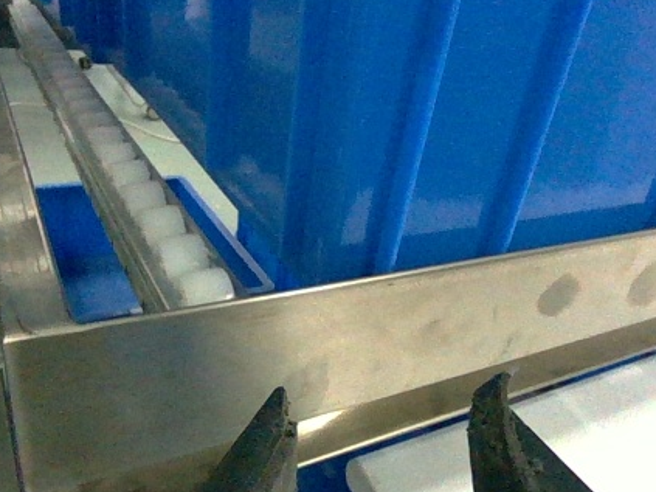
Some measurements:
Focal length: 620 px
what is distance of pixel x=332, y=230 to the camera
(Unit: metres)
0.234 meters.

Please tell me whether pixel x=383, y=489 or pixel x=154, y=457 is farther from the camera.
Pixel x=383, y=489.

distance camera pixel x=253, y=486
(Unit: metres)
0.070 meters.

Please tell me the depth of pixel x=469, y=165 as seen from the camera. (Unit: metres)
0.244 meters.

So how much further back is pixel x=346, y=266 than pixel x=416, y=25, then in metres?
0.040 meters.

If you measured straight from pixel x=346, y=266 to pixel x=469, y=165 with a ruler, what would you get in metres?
0.062 meters.

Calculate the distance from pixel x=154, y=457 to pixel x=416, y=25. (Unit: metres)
0.174 meters.

